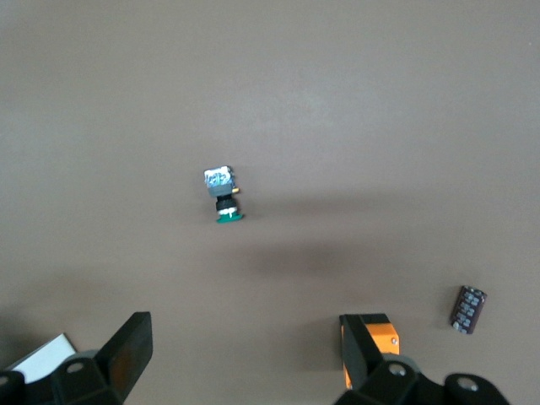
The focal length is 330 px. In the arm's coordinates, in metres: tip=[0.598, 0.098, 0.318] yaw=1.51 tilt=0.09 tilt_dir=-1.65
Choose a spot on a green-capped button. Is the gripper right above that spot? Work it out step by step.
Green-capped button: pixel (223, 195)
Spot straight below the gripper: (282, 219)
Error right in the image ≈ -0.082 m
Error up in the image ≈ 0.037 m
Image right, in the arm's axes = (cos(yaw), sin(yaw)) = (cos(1.51), sin(1.51)) = (0.061, 0.998)
Image up, in the arm's axes = (-sin(yaw), cos(yaw)) = (-0.998, 0.061)
Move = error right * image right + error up * image up = -0.082 * (0.061, 0.998) + 0.037 * (-0.998, 0.061) = (-0.042, -0.080) m
New position = tip + move = (0.598, 0.098) + (-0.042, -0.080) = (0.556, 0.018) m
Length of the move = sqrt((-0.042)^2 + (-0.080)^2) = 0.090 m
Lined up (within 0.02 m)? 0.090 >= 0.02, so no
